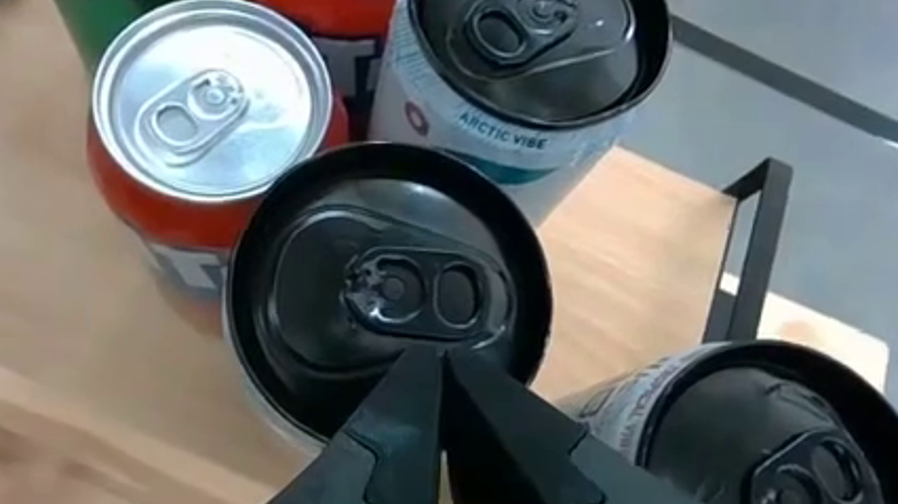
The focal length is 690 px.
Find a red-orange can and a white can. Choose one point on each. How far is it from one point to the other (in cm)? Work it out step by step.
Red-orange can: pixel (216, 104), depth ~ 15.4 cm
White can: pixel (525, 57), depth ~ 12.8 cm
Offset across the image ~ 6.5 cm
Depth offset = 15.4 - 12.8 = 2.6 cm
Distance = sqrt(offset across the image**2 + depth offset**2) = sqrt(6.5**2 + 2.6**2) = 7.0 cm
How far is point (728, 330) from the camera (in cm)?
26.6
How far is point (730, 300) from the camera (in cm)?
27.9
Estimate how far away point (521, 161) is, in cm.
13.3
